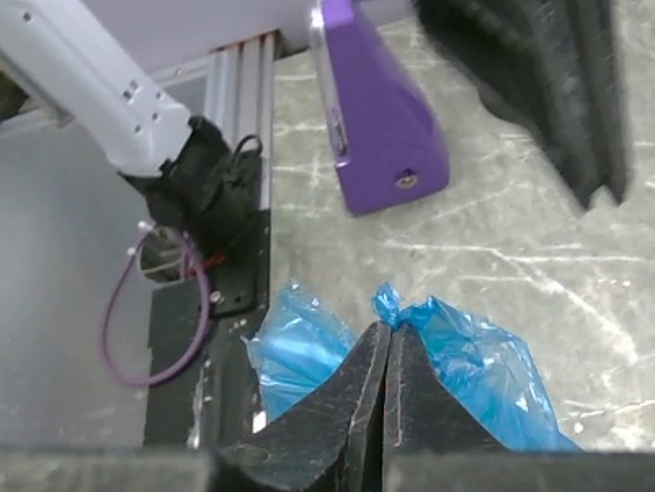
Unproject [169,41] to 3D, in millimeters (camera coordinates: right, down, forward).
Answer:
(-200, -262, 862)

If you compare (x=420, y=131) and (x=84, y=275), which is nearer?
(x=420, y=131)

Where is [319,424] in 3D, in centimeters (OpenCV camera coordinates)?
(-0.1, 2.4, 8.9)

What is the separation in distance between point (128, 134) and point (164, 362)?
0.736 feet

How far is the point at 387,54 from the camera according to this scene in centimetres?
54.3

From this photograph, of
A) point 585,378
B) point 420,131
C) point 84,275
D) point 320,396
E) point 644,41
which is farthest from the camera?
point 84,275

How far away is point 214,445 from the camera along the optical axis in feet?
1.86

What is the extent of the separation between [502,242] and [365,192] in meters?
0.14

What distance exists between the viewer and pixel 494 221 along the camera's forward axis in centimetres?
58.2

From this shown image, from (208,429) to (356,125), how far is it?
297 mm

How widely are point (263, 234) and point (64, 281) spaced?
0.24 m

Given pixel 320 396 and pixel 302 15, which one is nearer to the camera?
pixel 320 396

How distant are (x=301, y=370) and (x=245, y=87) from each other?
0.70m

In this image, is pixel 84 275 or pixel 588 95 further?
pixel 84 275

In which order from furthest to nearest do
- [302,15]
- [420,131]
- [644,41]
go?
[302,15] → [644,41] → [420,131]

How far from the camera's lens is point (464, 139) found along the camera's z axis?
2.114 feet

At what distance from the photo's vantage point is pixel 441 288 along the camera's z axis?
1.862ft

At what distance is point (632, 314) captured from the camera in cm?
48.8

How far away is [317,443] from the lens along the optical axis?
82mm

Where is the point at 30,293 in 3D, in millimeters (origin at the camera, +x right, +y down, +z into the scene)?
(-327, 53, 760)

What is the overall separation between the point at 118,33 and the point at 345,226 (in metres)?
0.42

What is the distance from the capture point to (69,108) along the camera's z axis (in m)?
0.51

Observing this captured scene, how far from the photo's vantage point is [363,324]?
579mm
